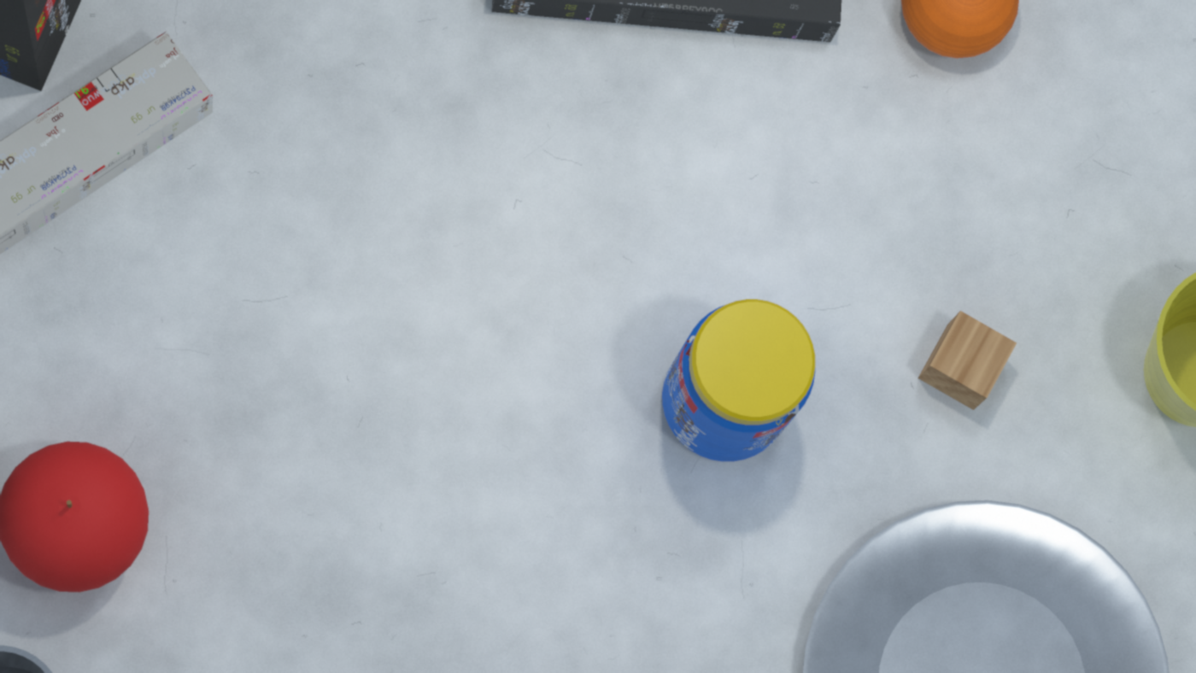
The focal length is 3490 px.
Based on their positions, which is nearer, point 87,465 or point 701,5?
point 87,465

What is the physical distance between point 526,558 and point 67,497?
0.256 m

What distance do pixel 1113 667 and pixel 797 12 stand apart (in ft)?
1.314

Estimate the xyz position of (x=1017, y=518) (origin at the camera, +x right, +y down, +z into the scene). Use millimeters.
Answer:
(229, 100, 1912)

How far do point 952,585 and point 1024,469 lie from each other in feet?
0.259

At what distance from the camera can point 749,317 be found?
1819 mm

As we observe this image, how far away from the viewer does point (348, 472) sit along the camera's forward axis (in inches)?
74.65

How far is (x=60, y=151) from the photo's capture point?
1.879 meters

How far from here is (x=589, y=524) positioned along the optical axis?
6.246 ft

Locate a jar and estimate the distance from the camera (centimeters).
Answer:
[739,380], 181.1 centimeters

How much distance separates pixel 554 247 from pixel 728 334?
157 mm

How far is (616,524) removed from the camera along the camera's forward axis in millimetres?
1905

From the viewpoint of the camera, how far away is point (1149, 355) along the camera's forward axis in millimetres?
1917

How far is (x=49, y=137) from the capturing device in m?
1.880

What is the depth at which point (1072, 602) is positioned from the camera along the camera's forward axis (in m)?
1.913

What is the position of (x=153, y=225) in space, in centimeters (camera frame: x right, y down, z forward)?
(-24.4, -6.1, 191.3)

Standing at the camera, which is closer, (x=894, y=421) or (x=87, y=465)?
(x=87, y=465)
